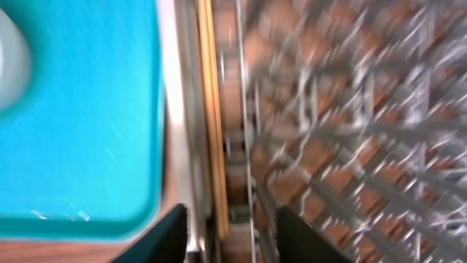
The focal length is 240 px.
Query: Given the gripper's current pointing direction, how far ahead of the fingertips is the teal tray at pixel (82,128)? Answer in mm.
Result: 132
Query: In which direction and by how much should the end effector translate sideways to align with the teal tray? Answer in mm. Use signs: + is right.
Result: -143
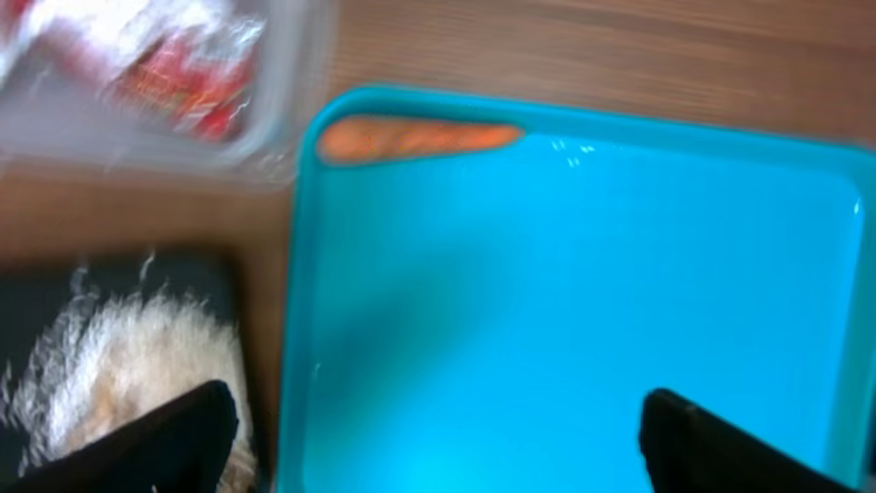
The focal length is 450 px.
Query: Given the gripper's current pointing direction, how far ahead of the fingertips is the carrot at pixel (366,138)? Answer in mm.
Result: 186
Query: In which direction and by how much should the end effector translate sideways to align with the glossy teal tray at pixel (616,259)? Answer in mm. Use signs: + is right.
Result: 122
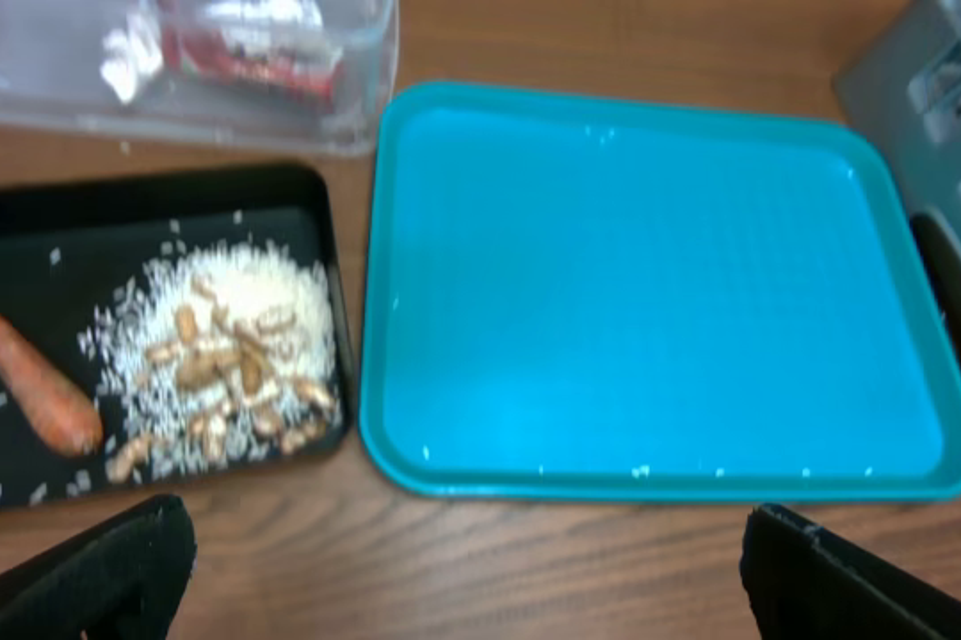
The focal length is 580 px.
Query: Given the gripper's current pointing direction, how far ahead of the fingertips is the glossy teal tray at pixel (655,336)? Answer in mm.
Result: 281
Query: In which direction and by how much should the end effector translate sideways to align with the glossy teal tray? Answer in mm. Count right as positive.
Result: 127
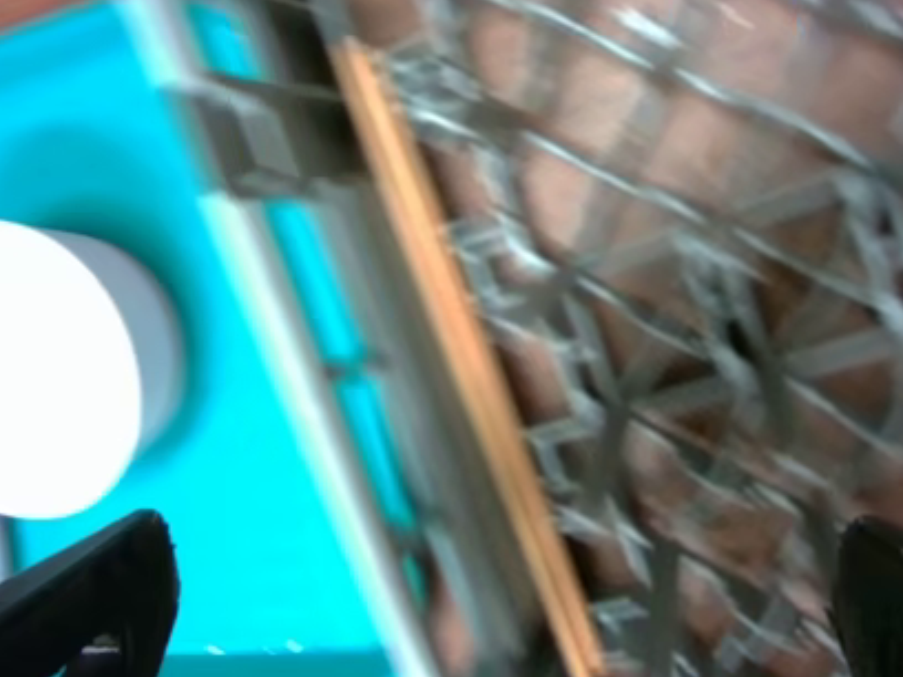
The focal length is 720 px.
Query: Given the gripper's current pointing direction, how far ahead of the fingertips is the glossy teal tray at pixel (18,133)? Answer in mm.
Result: 239
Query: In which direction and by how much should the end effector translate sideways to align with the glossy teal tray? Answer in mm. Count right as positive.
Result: -214
